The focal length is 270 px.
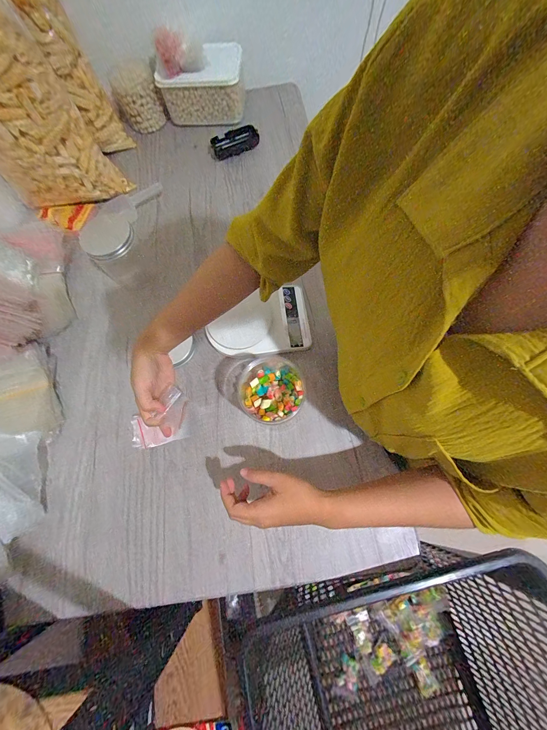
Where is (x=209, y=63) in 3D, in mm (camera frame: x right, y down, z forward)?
(-136, -647, 585)

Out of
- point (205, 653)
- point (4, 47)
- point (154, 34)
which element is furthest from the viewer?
point (205, 653)

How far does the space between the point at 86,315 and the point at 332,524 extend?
56.9 cm

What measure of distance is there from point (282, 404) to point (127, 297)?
1.315ft

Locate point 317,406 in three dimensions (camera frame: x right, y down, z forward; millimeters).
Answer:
(76, 71, 468)

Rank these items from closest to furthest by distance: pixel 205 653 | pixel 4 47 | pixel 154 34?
pixel 4 47
pixel 154 34
pixel 205 653

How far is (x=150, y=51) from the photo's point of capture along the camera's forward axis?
0.560m

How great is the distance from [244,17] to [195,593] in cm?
108.1

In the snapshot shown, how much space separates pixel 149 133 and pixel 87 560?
0.920m

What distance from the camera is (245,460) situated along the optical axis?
1.458ft

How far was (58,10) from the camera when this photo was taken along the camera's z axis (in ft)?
1.523

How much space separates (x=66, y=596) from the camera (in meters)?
0.407

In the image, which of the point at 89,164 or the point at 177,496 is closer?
the point at 177,496

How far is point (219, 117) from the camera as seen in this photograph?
2.152 feet

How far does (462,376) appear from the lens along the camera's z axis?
0.193 meters

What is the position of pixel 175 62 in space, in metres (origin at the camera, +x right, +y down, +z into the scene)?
(-0.215, -0.661, 0.597)

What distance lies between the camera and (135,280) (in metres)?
0.568

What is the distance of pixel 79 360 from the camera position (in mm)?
514

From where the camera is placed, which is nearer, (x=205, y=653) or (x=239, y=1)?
(x=239, y=1)

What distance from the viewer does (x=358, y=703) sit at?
567 mm

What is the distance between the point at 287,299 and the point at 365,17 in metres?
0.745

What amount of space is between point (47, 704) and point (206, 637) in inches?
18.07

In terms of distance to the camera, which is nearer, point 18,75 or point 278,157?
point 18,75
